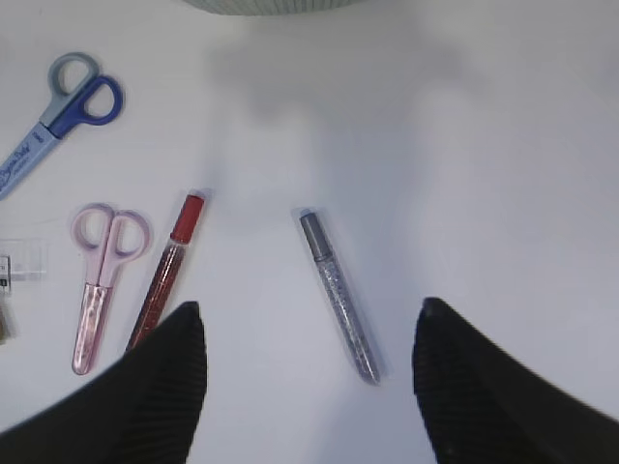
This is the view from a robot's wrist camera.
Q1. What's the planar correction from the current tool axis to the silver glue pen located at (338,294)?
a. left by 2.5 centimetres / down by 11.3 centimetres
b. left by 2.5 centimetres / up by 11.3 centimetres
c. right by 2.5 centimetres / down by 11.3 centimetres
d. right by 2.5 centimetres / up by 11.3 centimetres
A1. c

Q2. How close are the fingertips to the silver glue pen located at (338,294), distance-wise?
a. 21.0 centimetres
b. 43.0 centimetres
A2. a

